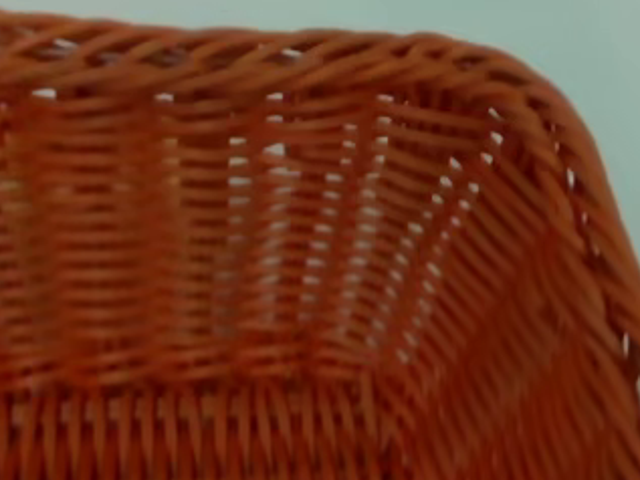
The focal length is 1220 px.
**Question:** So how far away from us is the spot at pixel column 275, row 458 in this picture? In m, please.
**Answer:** 0.31

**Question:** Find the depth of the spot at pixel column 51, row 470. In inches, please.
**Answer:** 12

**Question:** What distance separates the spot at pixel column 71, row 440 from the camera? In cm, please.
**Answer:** 30

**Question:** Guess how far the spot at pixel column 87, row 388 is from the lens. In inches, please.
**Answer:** 12

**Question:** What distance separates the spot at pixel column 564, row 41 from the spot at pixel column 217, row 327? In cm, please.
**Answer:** 18

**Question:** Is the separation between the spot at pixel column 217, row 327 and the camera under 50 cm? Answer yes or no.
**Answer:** Yes.

